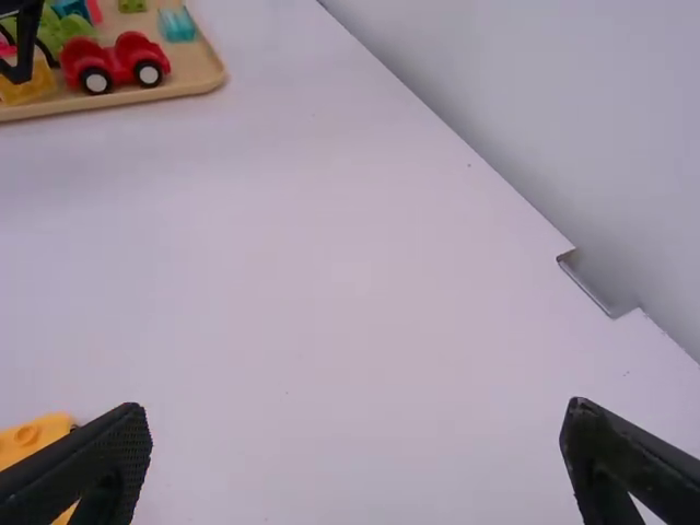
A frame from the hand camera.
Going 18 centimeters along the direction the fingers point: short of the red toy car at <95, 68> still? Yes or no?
Yes
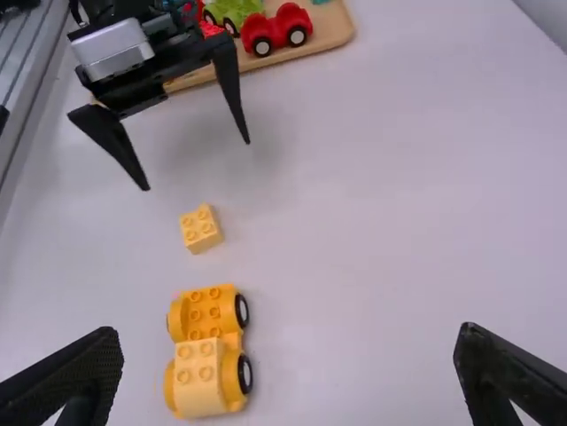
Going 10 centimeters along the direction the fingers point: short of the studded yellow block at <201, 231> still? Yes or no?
Yes
